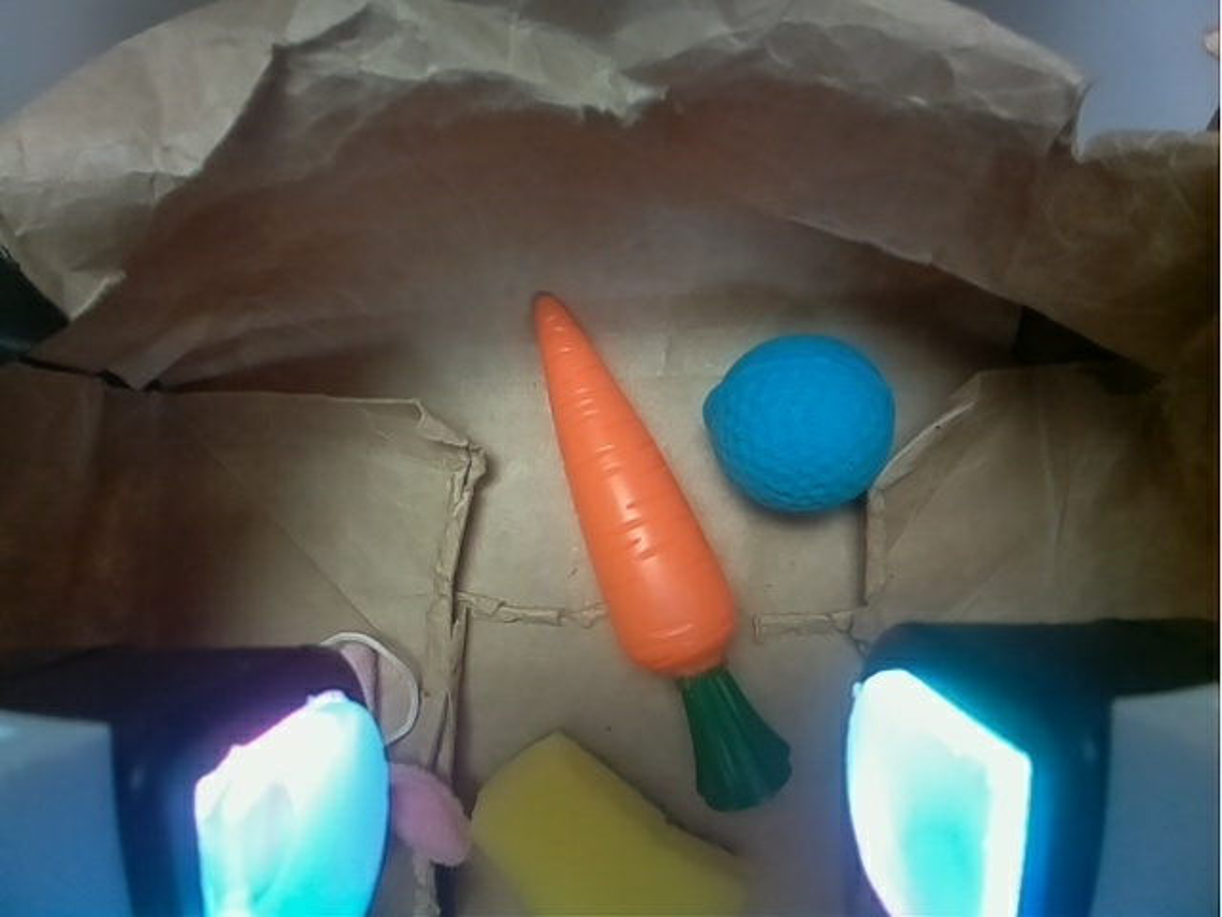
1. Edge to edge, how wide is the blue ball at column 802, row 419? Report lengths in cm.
4.0 centimeters
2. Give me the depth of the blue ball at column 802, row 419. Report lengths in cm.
13.4 centimeters
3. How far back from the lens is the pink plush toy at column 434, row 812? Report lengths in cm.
13.6 centimeters
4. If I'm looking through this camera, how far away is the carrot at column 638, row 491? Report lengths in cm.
14.5 centimeters
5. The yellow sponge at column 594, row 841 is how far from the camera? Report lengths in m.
0.131 meters
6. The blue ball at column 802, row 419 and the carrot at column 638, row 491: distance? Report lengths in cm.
3.9 centimeters
